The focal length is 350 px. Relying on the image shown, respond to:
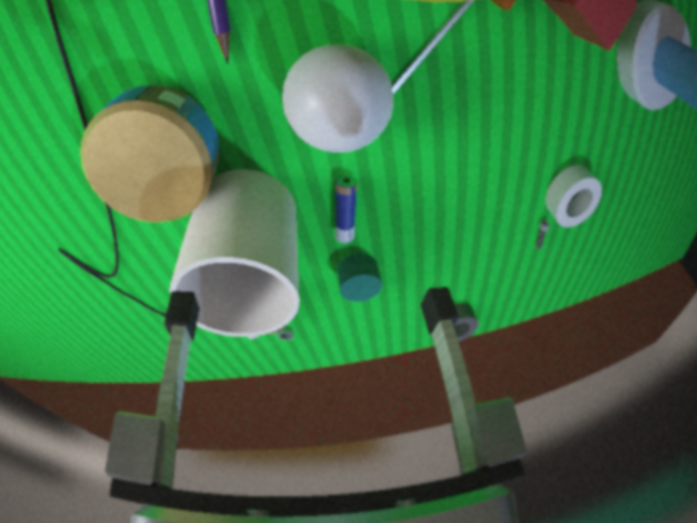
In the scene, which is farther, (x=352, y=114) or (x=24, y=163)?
(x=24, y=163)

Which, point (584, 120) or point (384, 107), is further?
point (584, 120)

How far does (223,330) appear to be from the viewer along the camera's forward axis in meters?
0.211

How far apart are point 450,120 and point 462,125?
0.011 m

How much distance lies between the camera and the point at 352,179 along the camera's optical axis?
9.07 inches

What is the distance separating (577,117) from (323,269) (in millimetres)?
249

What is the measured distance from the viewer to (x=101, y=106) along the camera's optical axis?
16.4 cm

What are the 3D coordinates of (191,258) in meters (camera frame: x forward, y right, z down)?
(0.167, -0.081, -0.001)

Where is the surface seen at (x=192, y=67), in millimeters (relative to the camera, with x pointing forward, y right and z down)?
(162, -86, -110)

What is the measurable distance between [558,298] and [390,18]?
39.6 centimetres

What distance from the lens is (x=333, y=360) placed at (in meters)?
0.428

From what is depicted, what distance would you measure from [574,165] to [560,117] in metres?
0.055

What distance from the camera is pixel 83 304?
0.301 metres

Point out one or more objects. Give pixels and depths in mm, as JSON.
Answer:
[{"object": "battery", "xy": [346, 208], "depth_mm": 237}, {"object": "cap", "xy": [358, 277], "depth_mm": 277}, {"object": "ball", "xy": [338, 98], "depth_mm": 140}, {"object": "can", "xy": [151, 154], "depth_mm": 162}, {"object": "mug", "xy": [243, 234], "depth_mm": 177}]

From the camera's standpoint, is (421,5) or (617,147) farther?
(617,147)

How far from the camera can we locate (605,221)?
311 mm

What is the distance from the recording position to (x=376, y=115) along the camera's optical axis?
15.0cm

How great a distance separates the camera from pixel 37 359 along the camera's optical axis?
39.4 cm
